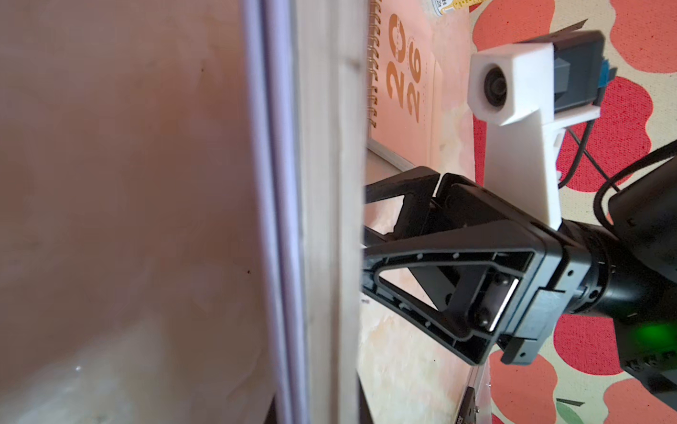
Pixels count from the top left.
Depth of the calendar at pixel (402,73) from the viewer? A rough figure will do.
approximately 11 inches

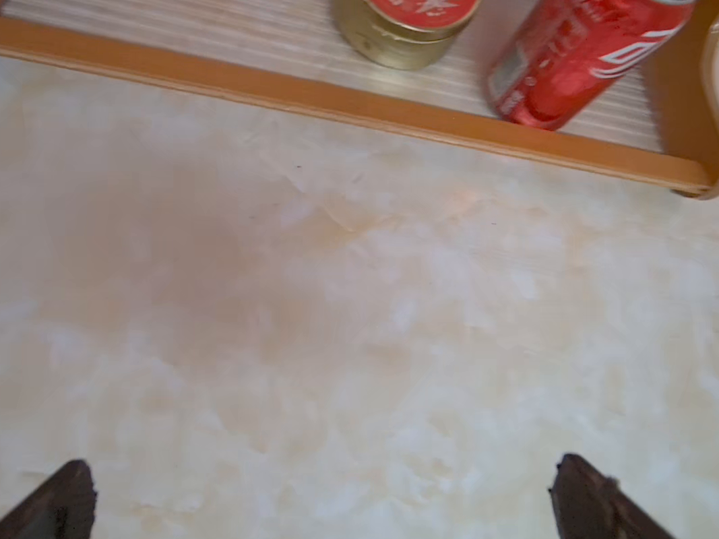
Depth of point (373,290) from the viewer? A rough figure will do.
approximately 10 inches

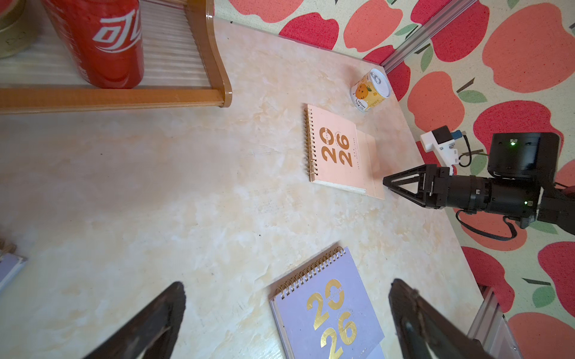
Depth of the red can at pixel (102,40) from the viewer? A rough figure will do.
approximately 7 inches

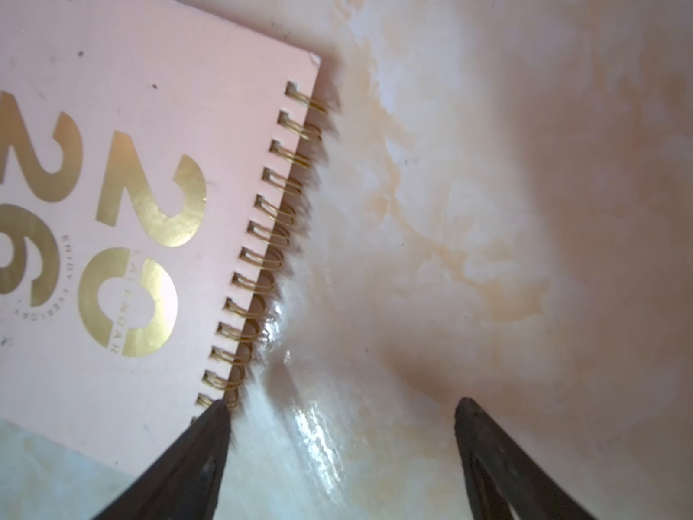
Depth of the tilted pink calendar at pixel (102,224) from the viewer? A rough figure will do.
approximately 4 inches

